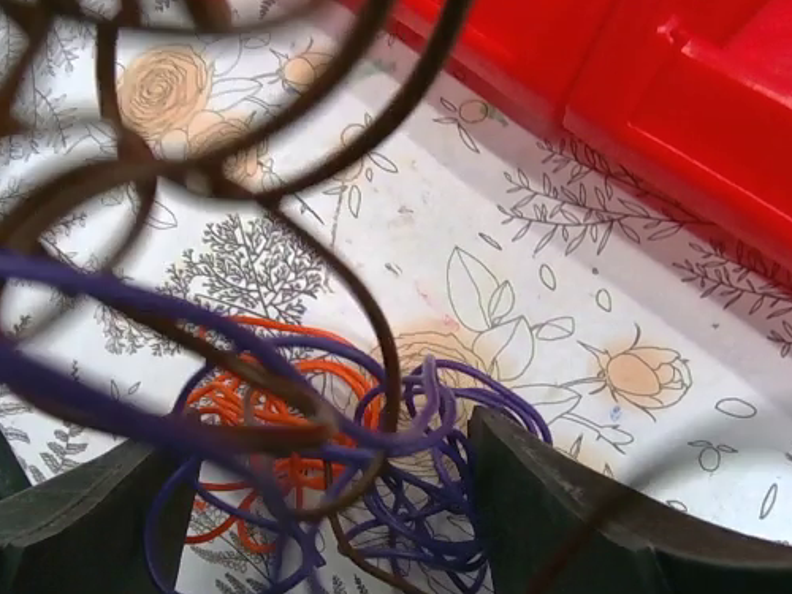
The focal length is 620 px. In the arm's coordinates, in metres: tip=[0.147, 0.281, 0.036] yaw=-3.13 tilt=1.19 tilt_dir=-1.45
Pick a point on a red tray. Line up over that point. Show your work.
Red tray: pixel (696, 68)
Going straight down, the gripper lands at: (342, 429)
Offset right in the picture ≈ 0.084 m
Offset up in the picture ≈ 0.064 m
Picture right, in the arm's axes = (cos(yaw), sin(yaw)) = (cos(-3.13), sin(-3.13)) = (-1.000, -0.012)
Picture up, in the arm's axes = (-sin(yaw), cos(yaw)) = (0.012, -1.000)
Move = offset right × picture right + offset up × picture up = 0.084 × (-1.000, -0.012) + 0.064 × (0.012, -1.000) = (-0.083, -0.065) m
Goal = tip + move = (0.147, 0.281) + (-0.083, -0.065) = (0.064, 0.216) m
Length of the move = √((-0.083)² + (-0.065)²) = 0.105 m
Already lined up (within 0.02 m)? 0.105 ≥ 0.02, so no
